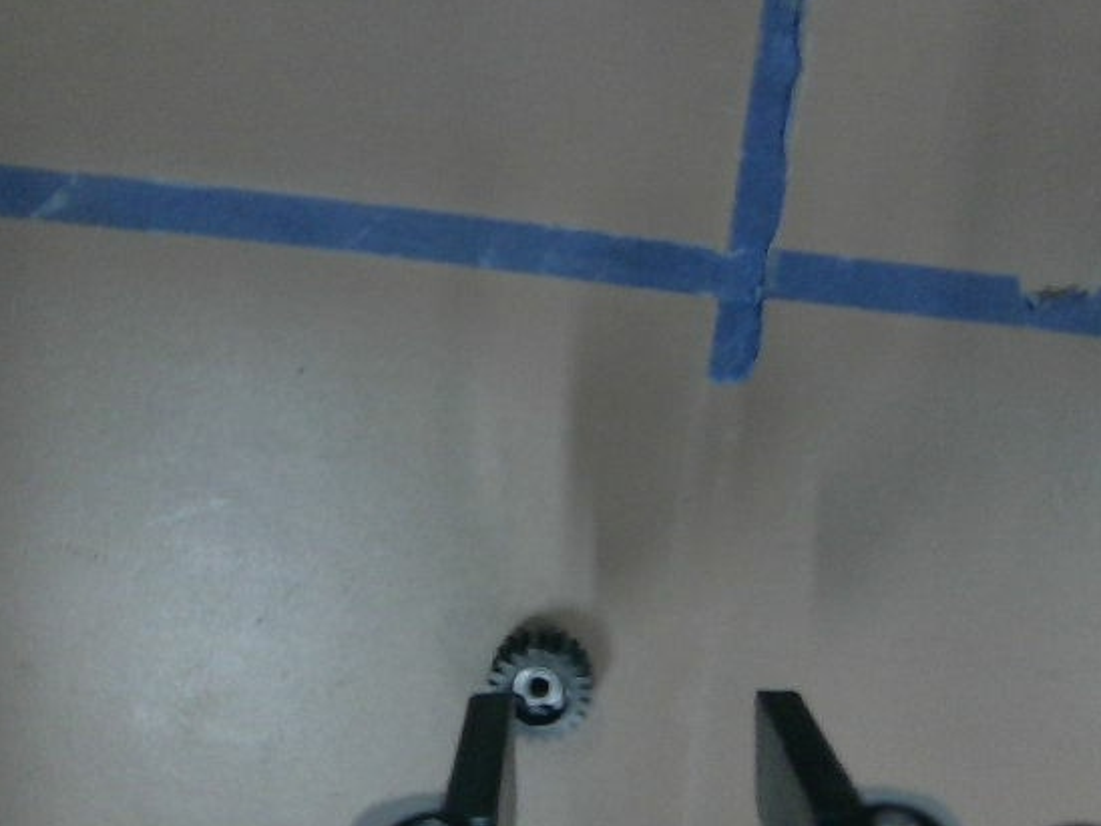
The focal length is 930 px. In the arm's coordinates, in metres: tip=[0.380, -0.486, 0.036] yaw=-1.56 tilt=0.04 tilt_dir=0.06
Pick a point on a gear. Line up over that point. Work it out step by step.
Gear: pixel (541, 666)
Where the gripper would land: (620, 665)
Offset right in the picture ≈ -0.017 m
Offset up in the picture ≈ 0.002 m
Picture right, in the arm's axes = (cos(yaw), sin(yaw)) = (cos(-1.56), sin(-1.56)) = (0.011, -1.000)
Picture up, in the arm's axes = (-sin(yaw), cos(yaw)) = (1.000, 0.011)
Move = offset right × picture right + offset up × picture up = -0.017 × (0.011, -1.000) + 0.002 × (1.000, 0.011) = (0.002, 0.017) m
Goal = tip + move = (0.380, -0.486) + (0.002, 0.017) = (0.382, -0.469) m
Length of the move = √(0.002² + 0.017²) = 0.017 m
Lined up already (within 0.02 m)? 0.017 < 0.02, so yes
